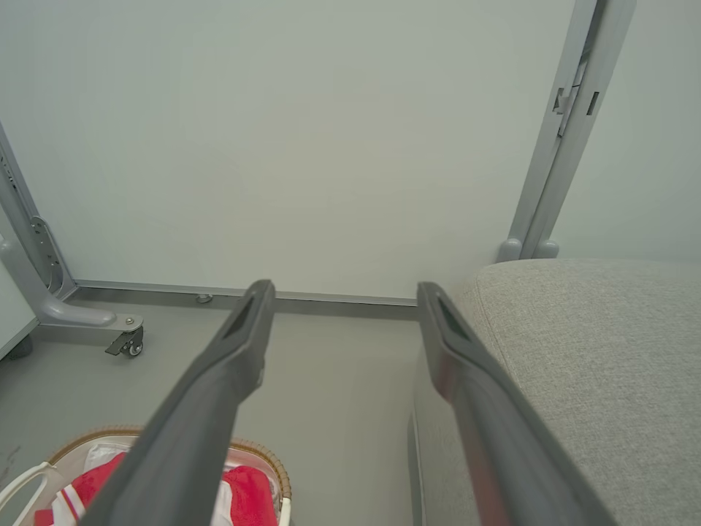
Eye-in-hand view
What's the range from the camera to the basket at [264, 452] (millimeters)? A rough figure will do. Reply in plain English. The camera sees the basket at [264, 452] at a depth of 407 millimetres.
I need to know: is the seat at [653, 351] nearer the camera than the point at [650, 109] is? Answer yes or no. yes
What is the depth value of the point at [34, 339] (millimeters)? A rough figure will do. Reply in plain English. The point at [34, 339] sits 739 millimetres from the camera.
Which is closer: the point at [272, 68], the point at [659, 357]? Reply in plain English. Of the point at [272, 68] and the point at [659, 357], the camera is closer to the point at [659, 357].
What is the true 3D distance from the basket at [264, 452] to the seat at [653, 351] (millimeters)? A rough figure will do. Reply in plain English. The distance from the basket at [264, 452] to the seat at [653, 351] is 390 millimetres.
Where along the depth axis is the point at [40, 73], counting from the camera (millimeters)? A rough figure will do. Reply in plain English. The picture puts the point at [40, 73] at a depth of 553 millimetres.
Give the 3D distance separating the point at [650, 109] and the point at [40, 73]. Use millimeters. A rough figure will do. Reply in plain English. The distance separating the point at [650, 109] and the point at [40, 73] is roughly 995 millimetres.
